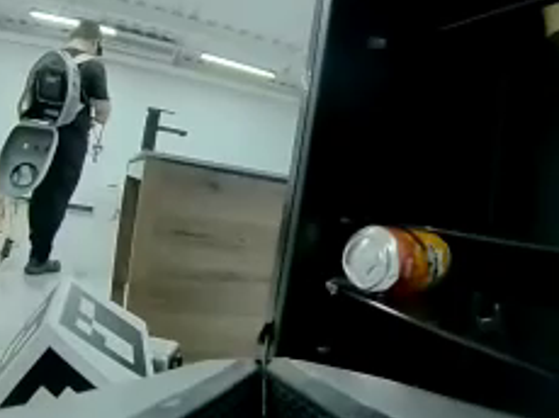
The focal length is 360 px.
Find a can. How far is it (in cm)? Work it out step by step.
Location: (382, 261)
Edge pixels: (393, 295), (399, 229)
Size in pixels = √((399 − 393)² + (295 − 229)²) = 66 px
Real size ≈ 5.7 cm
Distance = focal length × real size / size in pixels = 360 × 5.7 / 66 = 31.1 cm
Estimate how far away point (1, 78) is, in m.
5.282
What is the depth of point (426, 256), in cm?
31.8
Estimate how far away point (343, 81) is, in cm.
37.6
